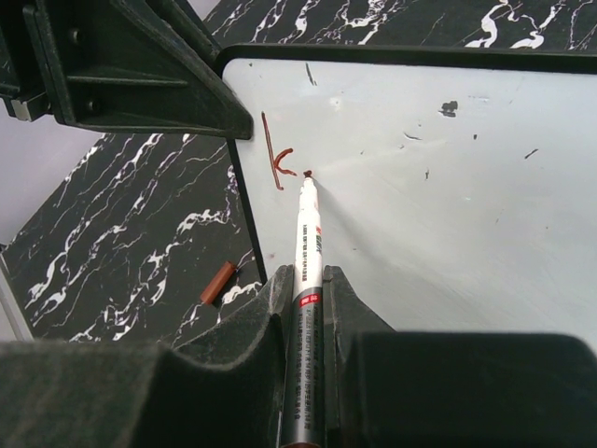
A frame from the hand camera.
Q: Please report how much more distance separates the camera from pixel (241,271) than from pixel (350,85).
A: approx. 22.6 centimetres
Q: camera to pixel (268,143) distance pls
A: approx. 19.3 centimetres
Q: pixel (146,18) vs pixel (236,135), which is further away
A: pixel (236,135)
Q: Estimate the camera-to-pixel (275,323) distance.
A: approx. 9.4 centimetres
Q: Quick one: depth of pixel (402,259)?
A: approx. 19.2 centimetres
